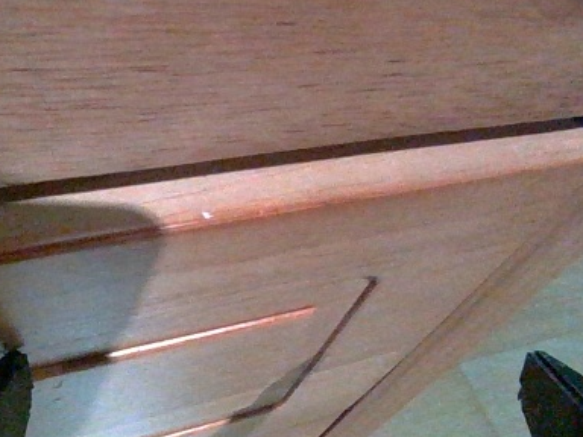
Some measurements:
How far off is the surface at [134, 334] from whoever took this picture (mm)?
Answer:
105
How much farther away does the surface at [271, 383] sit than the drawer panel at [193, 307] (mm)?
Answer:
52
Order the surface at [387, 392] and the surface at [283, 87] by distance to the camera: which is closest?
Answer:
surface at [283, 87]
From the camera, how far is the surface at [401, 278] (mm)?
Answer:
132
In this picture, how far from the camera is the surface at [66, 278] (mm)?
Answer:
83
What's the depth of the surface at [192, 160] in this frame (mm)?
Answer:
81
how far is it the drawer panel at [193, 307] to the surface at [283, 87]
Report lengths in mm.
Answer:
45
